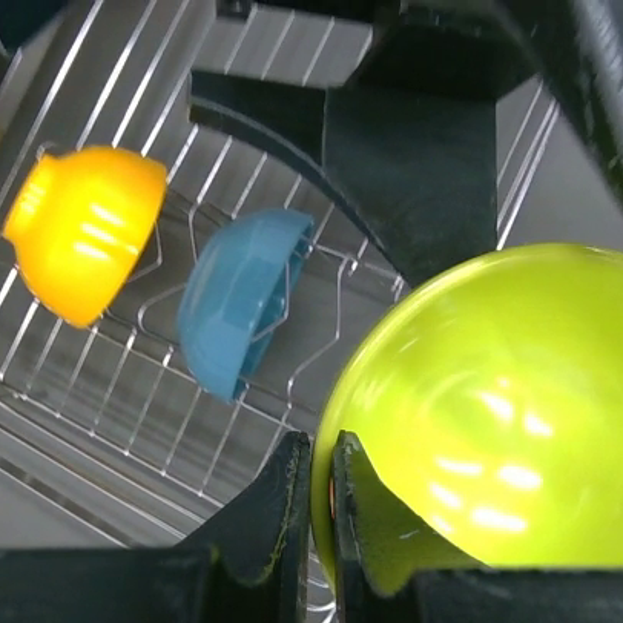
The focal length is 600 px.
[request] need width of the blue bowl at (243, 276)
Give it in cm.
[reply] Approximately 5.5 cm.
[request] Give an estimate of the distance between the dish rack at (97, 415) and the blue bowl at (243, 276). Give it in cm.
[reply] Approximately 18.7 cm.
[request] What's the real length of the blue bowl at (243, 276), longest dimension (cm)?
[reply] Approximately 10.1 cm.
